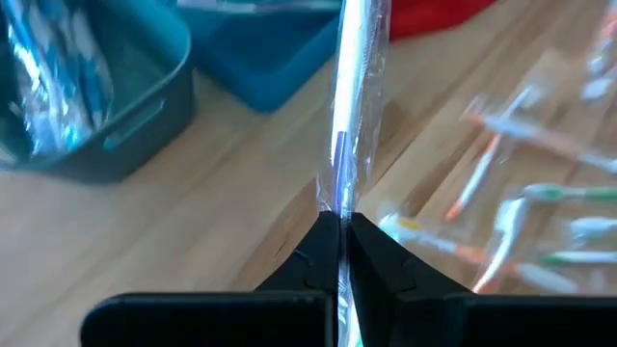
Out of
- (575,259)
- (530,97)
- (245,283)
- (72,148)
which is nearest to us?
(72,148)

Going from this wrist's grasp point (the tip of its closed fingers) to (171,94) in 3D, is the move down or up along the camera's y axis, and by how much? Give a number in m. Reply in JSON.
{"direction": "up", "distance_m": 0.076}

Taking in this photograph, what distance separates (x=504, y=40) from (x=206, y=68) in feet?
1.065

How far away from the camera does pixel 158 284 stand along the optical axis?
0.758 feet

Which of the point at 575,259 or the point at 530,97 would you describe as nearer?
the point at 575,259

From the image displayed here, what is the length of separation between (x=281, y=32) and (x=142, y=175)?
19.5cm

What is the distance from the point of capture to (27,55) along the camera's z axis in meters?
0.226

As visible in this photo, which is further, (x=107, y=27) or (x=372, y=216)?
(x=107, y=27)

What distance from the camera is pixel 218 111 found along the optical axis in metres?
0.284

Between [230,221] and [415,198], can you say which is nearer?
[230,221]

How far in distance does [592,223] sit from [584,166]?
6.0 centimetres

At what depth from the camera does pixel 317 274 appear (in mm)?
64

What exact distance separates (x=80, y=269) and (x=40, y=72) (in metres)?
0.147

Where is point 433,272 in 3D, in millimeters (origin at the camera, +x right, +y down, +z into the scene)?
(26, 20, 65)

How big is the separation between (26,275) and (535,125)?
1.504 ft

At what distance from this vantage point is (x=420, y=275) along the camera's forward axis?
2.51 inches

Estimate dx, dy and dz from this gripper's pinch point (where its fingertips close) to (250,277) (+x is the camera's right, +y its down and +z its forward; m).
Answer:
(-0.057, 0.059, 0.130)

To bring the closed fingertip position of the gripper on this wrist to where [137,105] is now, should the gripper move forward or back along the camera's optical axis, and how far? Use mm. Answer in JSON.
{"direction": "forward", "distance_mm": 89}

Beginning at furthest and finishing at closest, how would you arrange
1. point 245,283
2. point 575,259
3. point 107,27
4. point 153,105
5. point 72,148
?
point 107,27 > point 575,259 > point 245,283 > point 153,105 > point 72,148

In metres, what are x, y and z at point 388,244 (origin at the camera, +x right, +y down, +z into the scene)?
(0.020, 0.017, 0.079)

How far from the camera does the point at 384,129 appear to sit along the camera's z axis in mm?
295

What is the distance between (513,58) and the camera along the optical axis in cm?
34.1

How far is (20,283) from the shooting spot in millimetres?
221

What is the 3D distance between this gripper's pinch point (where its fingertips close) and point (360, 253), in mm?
32

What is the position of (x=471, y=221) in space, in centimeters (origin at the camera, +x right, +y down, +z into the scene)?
(14.1, 4.0, 27.2)

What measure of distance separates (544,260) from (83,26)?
0.454 meters

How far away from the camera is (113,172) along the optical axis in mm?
233
